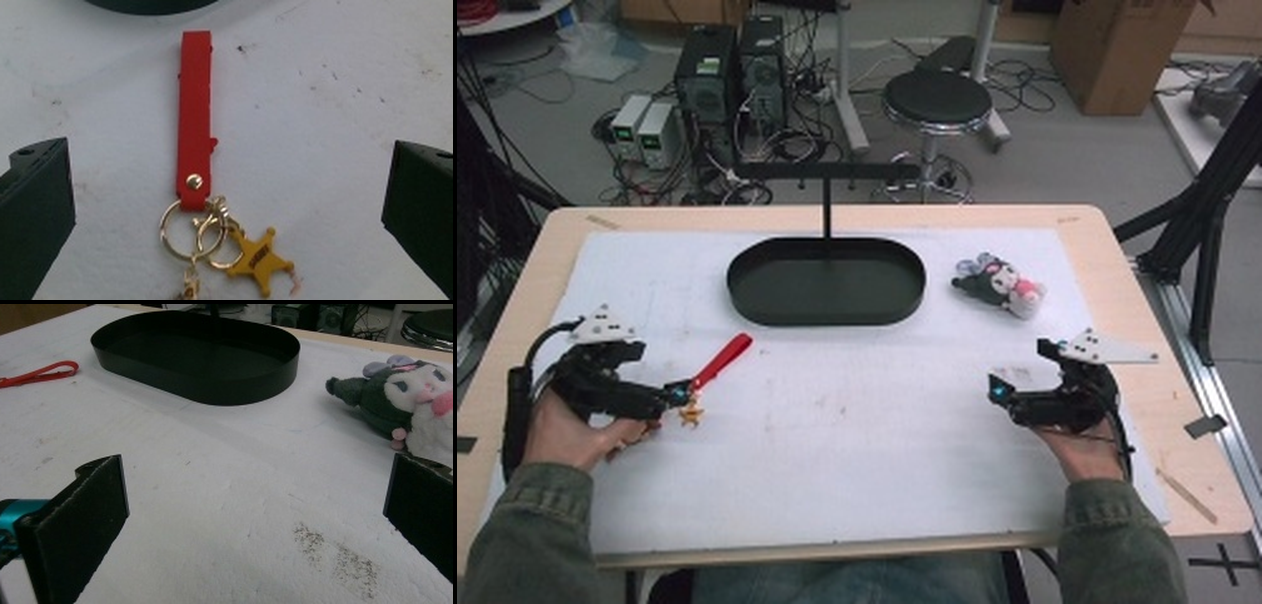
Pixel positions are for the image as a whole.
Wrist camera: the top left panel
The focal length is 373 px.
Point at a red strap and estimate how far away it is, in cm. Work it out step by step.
Location: (195, 116)
Edge pixels: (177, 120), (208, 121)
Size in the image = √((208 − 177)² + (121 − 120)²) = 31 px
True size ≈ 1.6 cm
Distance = focal length × true size / size in the image = 373 × 1.6 / 31 = 19.3 cm
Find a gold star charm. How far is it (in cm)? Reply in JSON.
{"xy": [262, 258], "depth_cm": 16.7}
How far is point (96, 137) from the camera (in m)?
0.197
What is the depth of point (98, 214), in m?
0.177
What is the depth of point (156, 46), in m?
0.231
